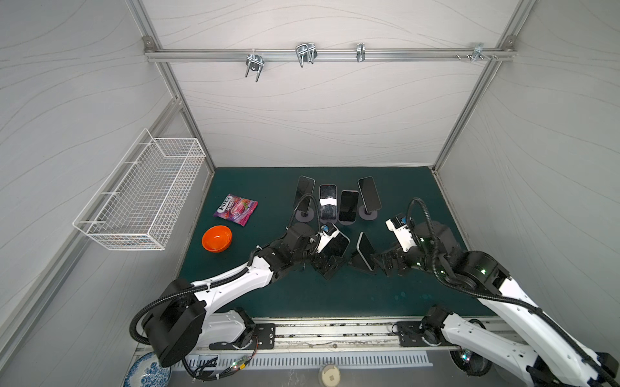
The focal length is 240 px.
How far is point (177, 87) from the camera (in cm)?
91.3
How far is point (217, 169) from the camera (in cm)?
124.8
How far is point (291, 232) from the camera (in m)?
0.626
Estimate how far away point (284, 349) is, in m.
0.737
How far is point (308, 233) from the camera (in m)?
0.650
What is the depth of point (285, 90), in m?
0.950
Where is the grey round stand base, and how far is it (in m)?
(300, 215), 1.055 m
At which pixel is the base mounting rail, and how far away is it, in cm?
(328, 334), 76.7 cm
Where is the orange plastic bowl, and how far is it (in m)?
(217, 238), 0.951 m
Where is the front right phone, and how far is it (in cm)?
(362, 243), 77.9 cm
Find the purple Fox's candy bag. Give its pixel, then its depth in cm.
(235, 209), 104.3 cm
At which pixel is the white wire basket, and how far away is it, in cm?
(147, 193), 72.8 cm
